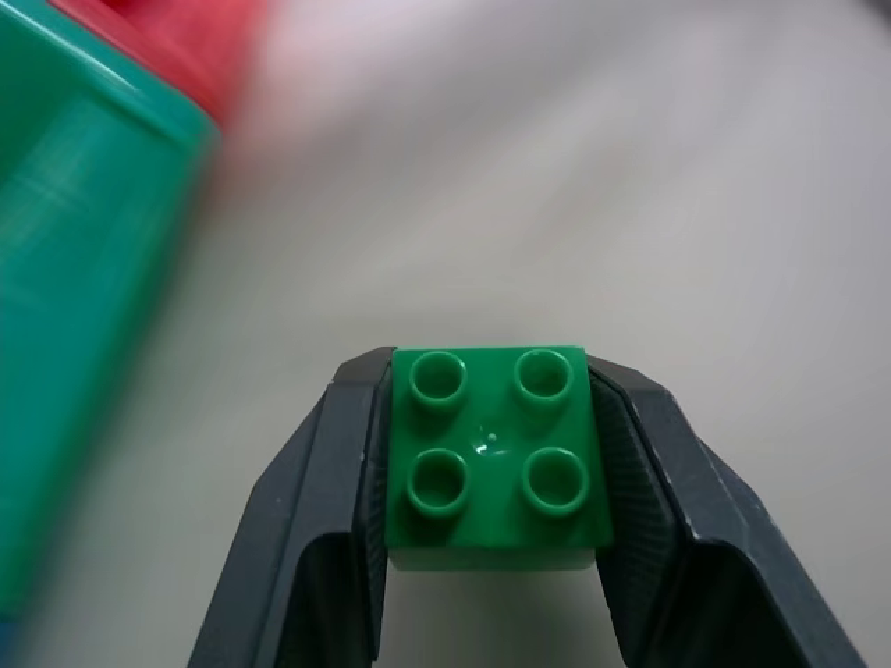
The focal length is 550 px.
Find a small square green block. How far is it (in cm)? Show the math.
Location: (494, 459)
Edge pixels: (498, 348), (498, 569)
Span in pixels = 569 - 348 = 221 px
Actual span: about 3.2 cm
Distance = focal length * actual span / span in pixels = 550 * 3.2 / 221 = 8.0 cm
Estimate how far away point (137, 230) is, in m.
0.127
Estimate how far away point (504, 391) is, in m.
0.082
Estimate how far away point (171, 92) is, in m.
0.139
